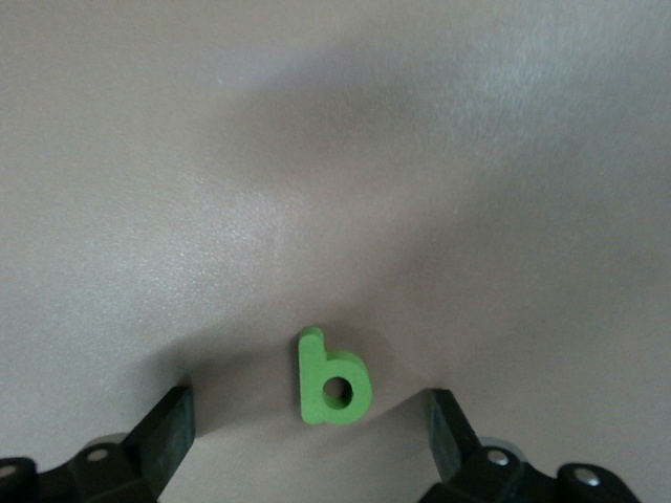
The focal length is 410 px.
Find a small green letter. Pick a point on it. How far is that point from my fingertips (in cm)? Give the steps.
Where the fingertips would meet: pixel (313, 409), depth ≈ 16.4 cm
Small green letter: pixel (320, 366), depth ≈ 13.0 cm
Ahead = object depth - fingertip depth = 13.0 - 16.4 = -3.4 cm
Right of the fingertips ≈ 0.4 cm
Down from the fingertips ≈ -2.7 cm
Total distance = sqrt(ahead^2 + right^2 + down^2) = sqrt((-3.4)^2 + 0.4^2 + (-2.7)^2) = 4.4 cm
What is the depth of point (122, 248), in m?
0.130
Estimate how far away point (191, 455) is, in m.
0.141
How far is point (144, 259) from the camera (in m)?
0.130
